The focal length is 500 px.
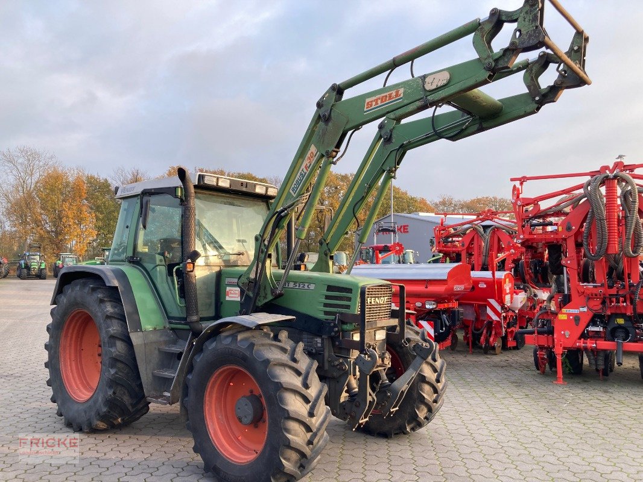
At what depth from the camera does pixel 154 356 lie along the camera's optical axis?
14.9 ft

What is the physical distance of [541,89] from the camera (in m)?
3.73

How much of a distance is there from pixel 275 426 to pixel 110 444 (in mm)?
2001

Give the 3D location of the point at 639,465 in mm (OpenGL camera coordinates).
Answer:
(2623, -1852, -4148)

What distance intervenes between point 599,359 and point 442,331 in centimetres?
263

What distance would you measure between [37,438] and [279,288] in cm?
266

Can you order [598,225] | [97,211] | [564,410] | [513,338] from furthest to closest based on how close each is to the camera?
[97,211] → [513,338] → [598,225] → [564,410]

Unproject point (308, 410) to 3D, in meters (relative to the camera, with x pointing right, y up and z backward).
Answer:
(-0.09, -1.14, -3.38)

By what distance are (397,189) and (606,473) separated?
141 ft

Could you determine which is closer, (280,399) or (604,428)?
(280,399)

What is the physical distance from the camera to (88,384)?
17.0 ft

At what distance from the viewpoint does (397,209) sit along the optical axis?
4512 cm

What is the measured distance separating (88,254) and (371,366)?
38974 millimetres

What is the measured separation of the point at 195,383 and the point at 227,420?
390 mm

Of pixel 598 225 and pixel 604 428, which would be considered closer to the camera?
pixel 604 428

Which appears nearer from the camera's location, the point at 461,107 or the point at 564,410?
the point at 461,107

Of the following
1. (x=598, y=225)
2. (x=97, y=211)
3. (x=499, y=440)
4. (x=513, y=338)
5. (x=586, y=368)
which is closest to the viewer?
(x=499, y=440)

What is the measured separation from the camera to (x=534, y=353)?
25.6 ft

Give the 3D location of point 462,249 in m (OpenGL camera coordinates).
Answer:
(3.31, -0.20, -11.79)

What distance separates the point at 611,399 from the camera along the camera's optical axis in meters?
6.33

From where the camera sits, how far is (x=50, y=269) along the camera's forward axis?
38.4 meters

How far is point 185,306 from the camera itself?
4594mm

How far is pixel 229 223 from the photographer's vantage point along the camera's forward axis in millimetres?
5012
